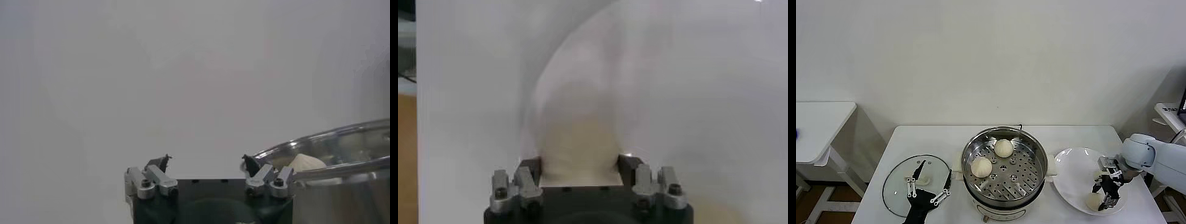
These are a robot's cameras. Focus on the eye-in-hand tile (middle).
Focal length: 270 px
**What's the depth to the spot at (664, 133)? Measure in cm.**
roughly 25.7 cm

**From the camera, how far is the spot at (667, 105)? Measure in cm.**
roughly 25.6 cm

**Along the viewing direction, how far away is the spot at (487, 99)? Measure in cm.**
roughly 26.2 cm

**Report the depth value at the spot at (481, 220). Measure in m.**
roughly 0.260 m

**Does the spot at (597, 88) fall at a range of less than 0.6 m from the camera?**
yes

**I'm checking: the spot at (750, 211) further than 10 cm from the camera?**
yes

